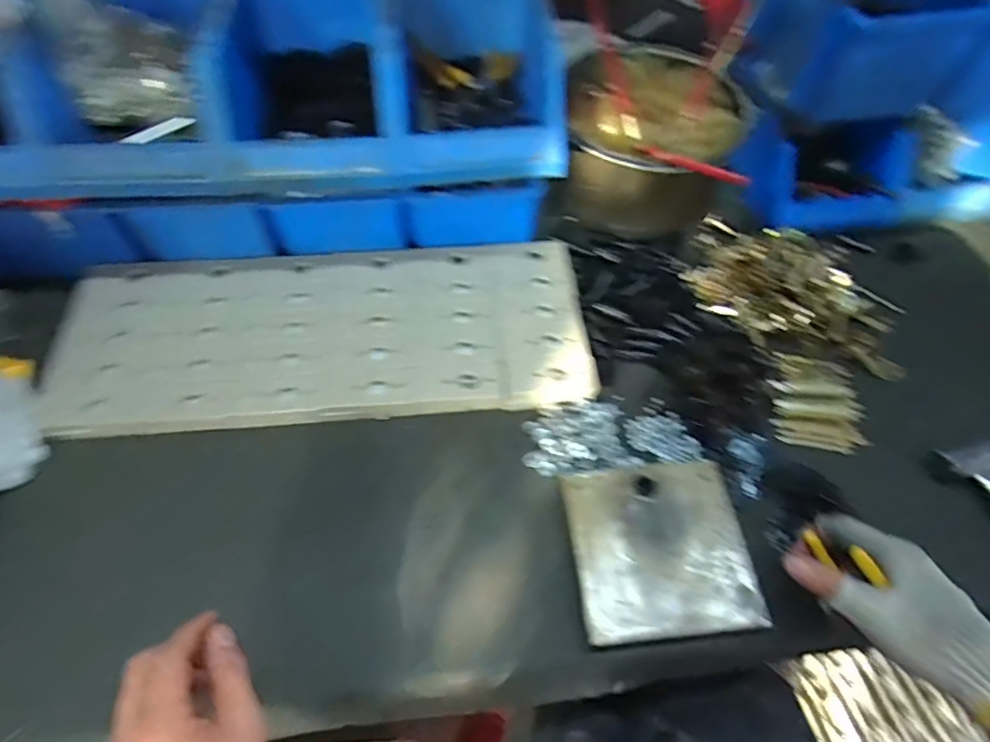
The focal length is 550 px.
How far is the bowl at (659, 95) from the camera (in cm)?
67.1
